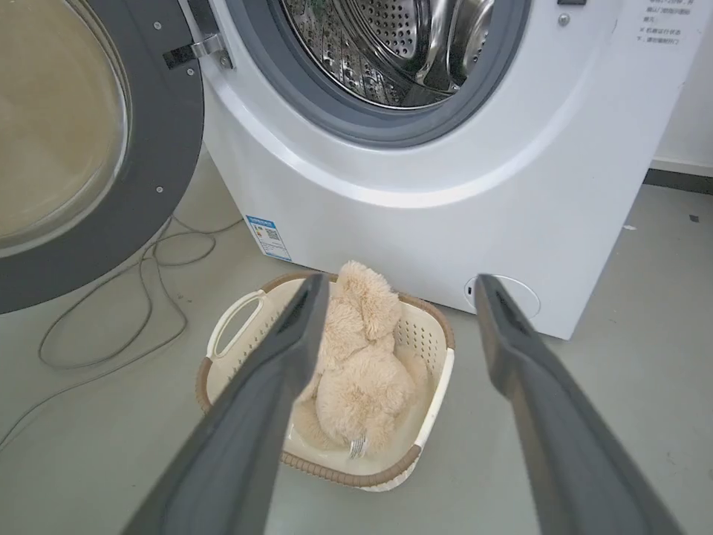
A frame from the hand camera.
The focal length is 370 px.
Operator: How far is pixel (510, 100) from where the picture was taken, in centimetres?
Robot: roughly 34.9 centimetres
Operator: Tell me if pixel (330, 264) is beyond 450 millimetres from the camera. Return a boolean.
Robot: true
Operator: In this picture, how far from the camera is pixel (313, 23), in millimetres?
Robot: roughly 535 millimetres
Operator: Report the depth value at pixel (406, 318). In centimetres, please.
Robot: roughly 50.5 centimetres
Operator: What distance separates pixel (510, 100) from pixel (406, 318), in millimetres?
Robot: roughly 297 millimetres
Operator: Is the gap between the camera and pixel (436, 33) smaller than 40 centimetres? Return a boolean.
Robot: false
